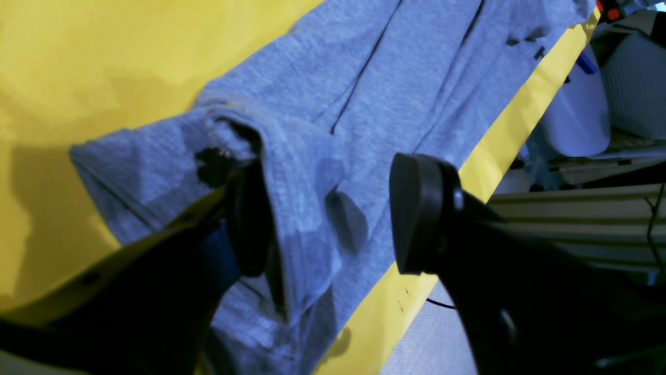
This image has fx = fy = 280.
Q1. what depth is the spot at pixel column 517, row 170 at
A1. 56.3 inches.

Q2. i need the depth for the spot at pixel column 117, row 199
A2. 4.8 inches.

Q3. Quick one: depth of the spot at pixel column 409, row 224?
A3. 3.5 inches.

